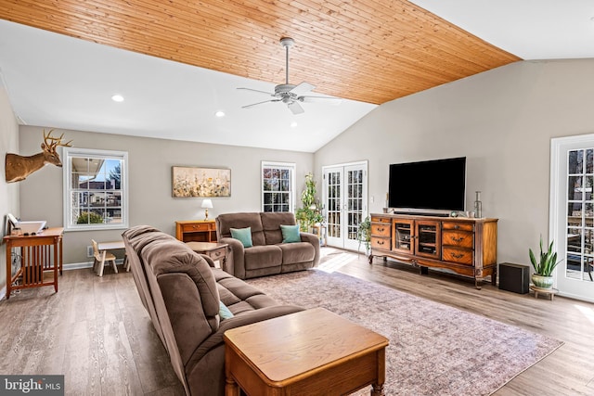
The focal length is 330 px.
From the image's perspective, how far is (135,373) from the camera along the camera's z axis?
243 cm

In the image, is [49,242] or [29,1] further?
[49,242]

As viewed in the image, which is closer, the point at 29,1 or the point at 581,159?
the point at 29,1

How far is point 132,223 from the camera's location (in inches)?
251

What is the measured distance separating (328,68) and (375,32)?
1.10 metres

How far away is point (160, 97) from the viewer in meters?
5.22

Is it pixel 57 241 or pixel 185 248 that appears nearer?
pixel 185 248

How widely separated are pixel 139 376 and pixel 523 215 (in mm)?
4975

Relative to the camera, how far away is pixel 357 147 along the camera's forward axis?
7.27m

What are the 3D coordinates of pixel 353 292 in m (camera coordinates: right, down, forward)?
(0.76, 1.28, 4.40)

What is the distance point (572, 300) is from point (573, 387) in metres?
2.42

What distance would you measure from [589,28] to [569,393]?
3.30 meters

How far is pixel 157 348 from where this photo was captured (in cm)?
283

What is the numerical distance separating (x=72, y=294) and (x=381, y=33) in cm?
508

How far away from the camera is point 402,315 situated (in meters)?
3.56

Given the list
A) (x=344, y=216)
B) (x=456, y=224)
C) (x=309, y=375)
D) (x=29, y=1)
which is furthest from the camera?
(x=344, y=216)

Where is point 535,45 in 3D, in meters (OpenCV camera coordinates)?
(2.82, -1.80, 3.86)

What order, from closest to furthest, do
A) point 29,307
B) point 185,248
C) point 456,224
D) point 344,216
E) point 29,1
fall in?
1. point 185,248
2. point 29,1
3. point 29,307
4. point 456,224
5. point 344,216

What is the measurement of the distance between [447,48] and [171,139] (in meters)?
5.28

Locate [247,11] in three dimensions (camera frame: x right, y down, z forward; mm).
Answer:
(-485, -1821, 3182)

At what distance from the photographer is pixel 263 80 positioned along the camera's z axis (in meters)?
5.13

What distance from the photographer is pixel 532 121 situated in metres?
4.48

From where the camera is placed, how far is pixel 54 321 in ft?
11.1
